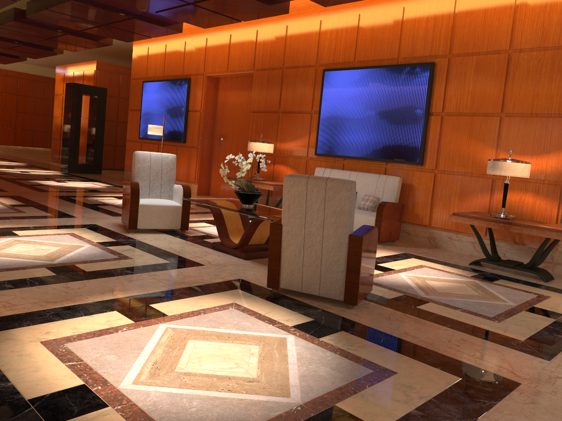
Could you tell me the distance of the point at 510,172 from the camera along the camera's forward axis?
17.6 ft

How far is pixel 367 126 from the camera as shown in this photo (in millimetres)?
7549

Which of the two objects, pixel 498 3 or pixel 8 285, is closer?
pixel 8 285

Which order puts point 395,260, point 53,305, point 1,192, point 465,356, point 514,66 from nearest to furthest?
1. point 465,356
2. point 53,305
3. point 395,260
4. point 514,66
5. point 1,192

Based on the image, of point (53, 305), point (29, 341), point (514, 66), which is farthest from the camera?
point (514, 66)

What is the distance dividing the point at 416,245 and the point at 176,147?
643cm

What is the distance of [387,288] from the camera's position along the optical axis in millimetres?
4352

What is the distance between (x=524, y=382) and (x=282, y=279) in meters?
1.79

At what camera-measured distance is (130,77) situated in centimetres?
1652

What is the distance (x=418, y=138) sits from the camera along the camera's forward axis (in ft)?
22.8

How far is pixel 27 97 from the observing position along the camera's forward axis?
23.2 meters

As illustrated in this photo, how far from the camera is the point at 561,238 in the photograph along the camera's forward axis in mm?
4935

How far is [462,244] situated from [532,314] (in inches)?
106

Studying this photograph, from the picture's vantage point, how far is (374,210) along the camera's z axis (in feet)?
23.3

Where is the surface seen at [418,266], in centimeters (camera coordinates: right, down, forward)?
(153, 84, 542)

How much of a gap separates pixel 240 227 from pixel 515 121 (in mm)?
3677

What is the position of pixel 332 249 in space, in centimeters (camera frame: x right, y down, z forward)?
(38, 43, 359)

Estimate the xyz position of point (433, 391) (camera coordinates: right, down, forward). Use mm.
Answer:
(760, 999, 2426)

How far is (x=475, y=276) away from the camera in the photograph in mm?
5216

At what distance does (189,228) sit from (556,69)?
4.93 metres

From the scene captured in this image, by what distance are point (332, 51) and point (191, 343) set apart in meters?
6.40

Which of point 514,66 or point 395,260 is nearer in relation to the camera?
point 395,260
